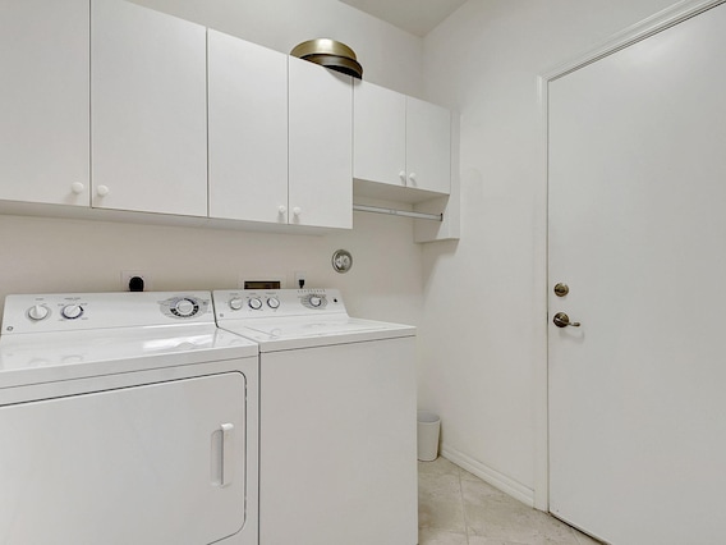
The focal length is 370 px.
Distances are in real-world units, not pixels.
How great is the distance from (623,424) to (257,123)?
2.01 metres

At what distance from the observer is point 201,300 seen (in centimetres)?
168

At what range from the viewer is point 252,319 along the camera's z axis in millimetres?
1772

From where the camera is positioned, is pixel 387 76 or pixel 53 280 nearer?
pixel 53 280

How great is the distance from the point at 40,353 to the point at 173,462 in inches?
20.9

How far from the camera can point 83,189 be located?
1.26 meters

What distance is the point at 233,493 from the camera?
1.17 m

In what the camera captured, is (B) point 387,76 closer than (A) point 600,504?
No

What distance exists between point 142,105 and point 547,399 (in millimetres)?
2209

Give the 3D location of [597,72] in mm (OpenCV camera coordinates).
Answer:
(1031, -883, 1691)

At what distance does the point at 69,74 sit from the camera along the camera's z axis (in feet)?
4.03

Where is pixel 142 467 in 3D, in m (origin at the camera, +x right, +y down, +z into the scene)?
(-0.63, 0.56, 1.04)

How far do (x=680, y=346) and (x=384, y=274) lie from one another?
1.50 m

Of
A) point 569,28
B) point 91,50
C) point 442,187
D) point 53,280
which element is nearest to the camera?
point 91,50

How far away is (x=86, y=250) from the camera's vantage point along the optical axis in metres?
1.56

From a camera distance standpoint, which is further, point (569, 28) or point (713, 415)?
point (569, 28)

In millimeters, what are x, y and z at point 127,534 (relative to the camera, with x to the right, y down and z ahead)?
(-664, 734, 1017)

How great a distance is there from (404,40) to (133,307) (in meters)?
2.39

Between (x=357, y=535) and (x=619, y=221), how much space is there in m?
1.66

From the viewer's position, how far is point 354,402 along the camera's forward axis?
4.71 ft

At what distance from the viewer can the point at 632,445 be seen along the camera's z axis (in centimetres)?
158

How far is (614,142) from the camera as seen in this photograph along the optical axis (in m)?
1.64

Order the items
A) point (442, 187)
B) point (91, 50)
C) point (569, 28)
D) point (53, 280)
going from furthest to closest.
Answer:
point (442, 187)
point (569, 28)
point (53, 280)
point (91, 50)
